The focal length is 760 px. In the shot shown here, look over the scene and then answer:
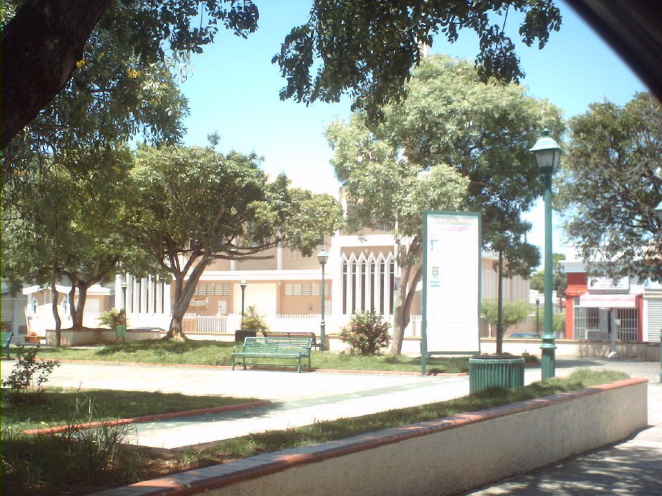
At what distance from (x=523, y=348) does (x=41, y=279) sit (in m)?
22.4

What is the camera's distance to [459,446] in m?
7.64

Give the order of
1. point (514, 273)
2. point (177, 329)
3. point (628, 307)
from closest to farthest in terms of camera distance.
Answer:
1. point (514, 273)
2. point (177, 329)
3. point (628, 307)

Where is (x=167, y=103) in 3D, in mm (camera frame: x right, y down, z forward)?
(-2776, -2448, 12938)

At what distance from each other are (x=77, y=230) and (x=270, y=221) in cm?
719

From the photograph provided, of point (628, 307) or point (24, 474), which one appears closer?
point (24, 474)

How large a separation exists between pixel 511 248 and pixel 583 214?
6973 mm

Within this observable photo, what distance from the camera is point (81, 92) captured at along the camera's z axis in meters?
10.5

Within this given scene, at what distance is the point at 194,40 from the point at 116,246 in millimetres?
21625

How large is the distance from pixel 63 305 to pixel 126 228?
96.9ft

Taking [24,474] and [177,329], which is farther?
[177,329]

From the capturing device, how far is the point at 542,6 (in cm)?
896

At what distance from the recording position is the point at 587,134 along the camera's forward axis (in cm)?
3016

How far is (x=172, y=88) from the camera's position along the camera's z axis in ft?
43.5

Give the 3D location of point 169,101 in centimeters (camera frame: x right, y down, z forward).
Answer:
(-274, -250, 1299)

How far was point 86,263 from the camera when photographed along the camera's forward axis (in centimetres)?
3509

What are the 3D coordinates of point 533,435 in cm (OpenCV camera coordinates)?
(236, 218, 888)

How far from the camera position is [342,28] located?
9.26 metres

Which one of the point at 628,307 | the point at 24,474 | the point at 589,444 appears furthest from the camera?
the point at 628,307

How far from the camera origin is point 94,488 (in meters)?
5.20

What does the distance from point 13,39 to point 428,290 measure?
1398 centimetres

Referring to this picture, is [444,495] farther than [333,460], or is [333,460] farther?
[444,495]

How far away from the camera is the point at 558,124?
84.2 ft
